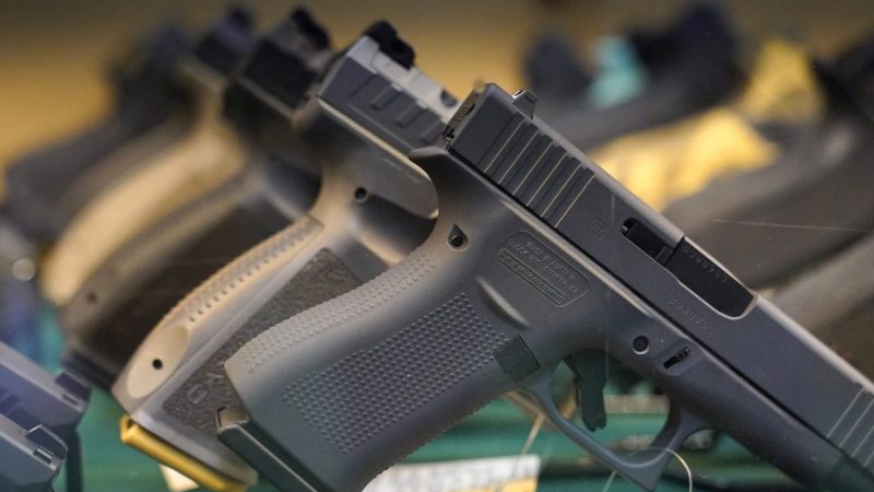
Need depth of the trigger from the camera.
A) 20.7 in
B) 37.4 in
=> A
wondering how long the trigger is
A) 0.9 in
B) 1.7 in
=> A
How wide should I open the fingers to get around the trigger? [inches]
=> 0.4 in
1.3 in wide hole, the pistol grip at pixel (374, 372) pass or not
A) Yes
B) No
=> B
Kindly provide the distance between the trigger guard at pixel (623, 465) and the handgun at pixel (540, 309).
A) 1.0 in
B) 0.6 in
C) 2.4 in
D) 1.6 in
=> C
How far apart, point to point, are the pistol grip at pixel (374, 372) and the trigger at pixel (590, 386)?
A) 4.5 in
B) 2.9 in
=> B
